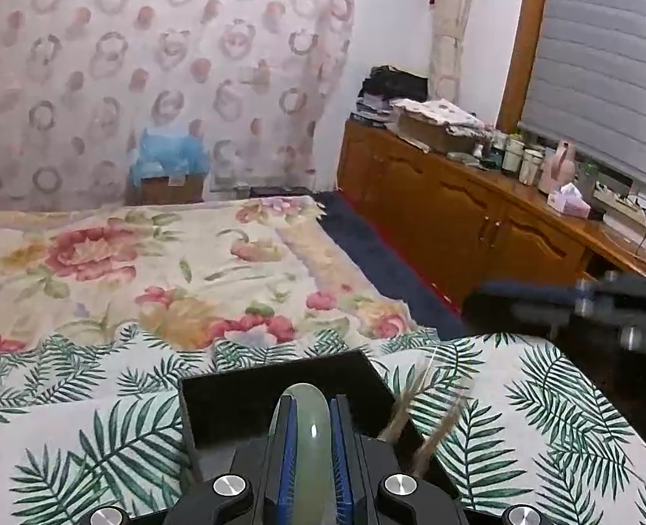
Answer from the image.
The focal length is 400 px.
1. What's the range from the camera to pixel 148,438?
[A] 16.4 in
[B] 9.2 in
[B]
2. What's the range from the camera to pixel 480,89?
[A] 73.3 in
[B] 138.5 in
[A]
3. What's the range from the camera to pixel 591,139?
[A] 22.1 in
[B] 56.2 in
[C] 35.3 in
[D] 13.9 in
[B]
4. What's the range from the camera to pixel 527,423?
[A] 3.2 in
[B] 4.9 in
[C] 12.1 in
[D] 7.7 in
[C]
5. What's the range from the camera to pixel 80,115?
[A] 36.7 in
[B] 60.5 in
[B]
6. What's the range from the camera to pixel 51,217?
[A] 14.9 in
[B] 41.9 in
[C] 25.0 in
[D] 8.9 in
[B]
